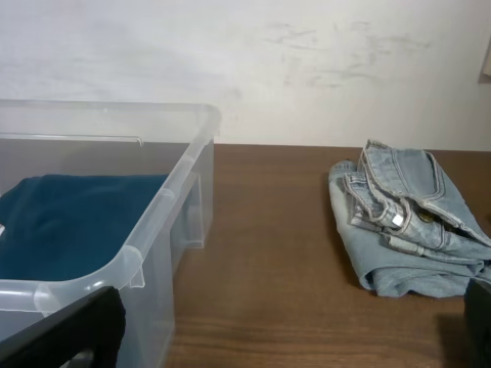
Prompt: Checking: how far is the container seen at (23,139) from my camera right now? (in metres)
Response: 0.394 meters.

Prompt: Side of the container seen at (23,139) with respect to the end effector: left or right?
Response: Left.

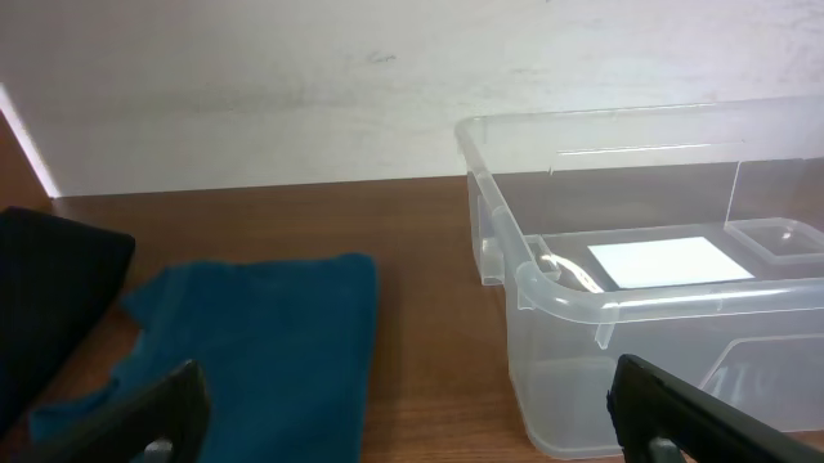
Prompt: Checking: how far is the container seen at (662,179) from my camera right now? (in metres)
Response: 0.432 meters.

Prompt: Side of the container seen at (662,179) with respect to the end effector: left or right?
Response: Right.

